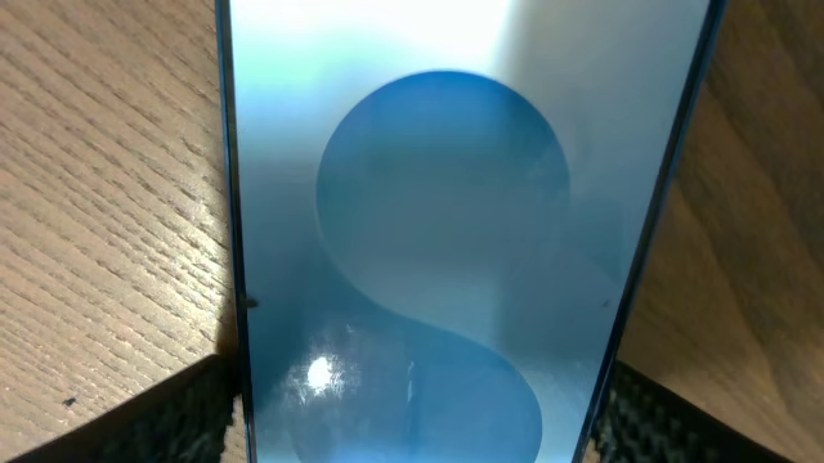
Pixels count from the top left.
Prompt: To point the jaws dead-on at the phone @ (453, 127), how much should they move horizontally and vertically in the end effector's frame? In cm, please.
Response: right 0.8 centimeters; up 5.6 centimeters

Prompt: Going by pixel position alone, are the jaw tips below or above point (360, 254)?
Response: below

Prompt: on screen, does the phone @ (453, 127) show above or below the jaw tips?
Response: above

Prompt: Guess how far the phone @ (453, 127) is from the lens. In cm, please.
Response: 7.5 centimeters

